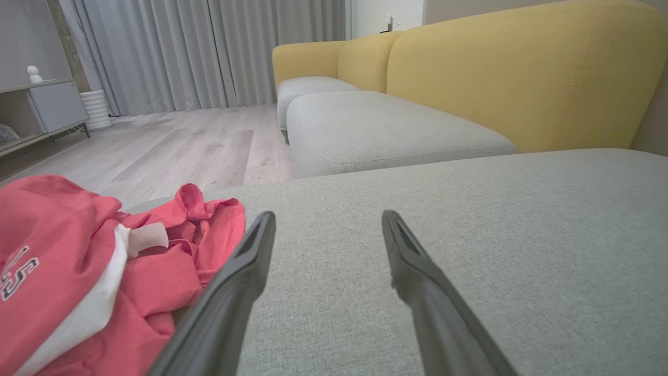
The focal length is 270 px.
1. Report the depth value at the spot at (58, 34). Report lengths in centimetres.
228.5
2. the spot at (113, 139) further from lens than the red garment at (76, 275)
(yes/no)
Yes
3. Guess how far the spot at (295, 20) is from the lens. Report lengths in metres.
3.302
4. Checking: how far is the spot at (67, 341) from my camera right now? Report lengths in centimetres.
13.1
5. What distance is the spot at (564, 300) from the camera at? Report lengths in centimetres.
20.4
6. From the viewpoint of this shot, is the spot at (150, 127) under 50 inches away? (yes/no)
No
